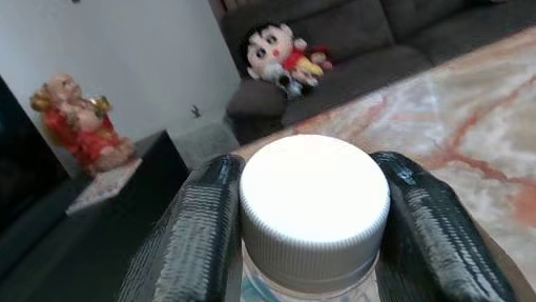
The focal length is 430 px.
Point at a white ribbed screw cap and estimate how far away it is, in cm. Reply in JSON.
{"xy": [312, 201], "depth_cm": 8.1}
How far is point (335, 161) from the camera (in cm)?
8.9
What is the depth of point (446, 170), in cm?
43.5
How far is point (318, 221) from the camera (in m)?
0.077
